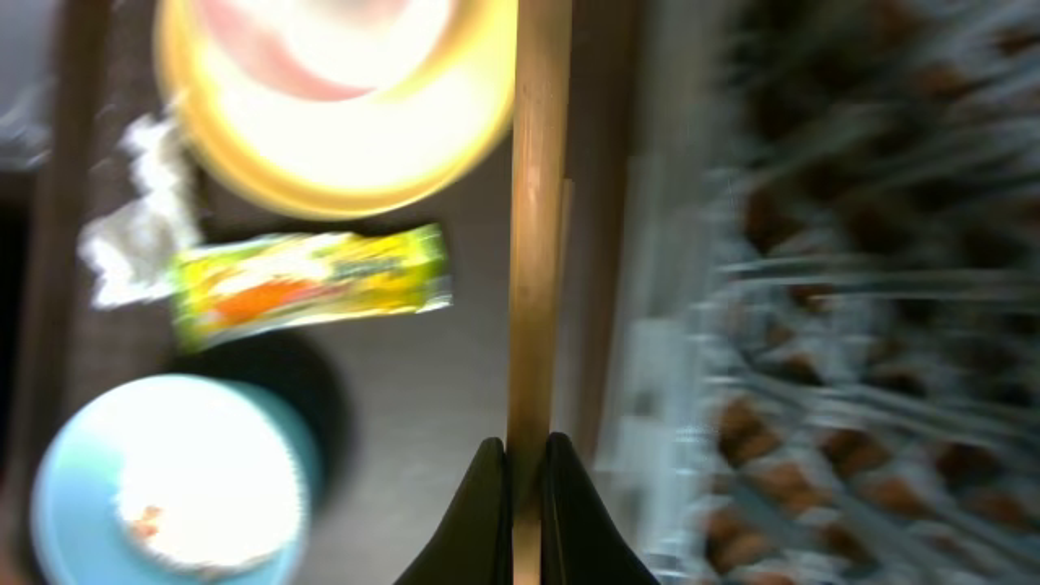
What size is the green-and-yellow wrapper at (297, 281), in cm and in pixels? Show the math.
Actual span ≈ 13.9 cm
Edge pixels: (176, 301), (446, 257)
Apparent span = sqrt((446 - 176)^2 + (301 - 257)^2) = 274 px
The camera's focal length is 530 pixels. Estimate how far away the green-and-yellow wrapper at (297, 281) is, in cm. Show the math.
Depth = focal length * actual span / apparent span = 530 * 13.9 / 274 = 26.9 cm
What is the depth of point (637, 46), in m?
0.269
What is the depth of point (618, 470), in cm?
26.4
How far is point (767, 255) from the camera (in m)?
0.262
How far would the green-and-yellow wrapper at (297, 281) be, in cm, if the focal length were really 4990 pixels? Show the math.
Depth = focal length * actual span / apparent span = 4990 * 13.9 / 274 = 253.1 cm
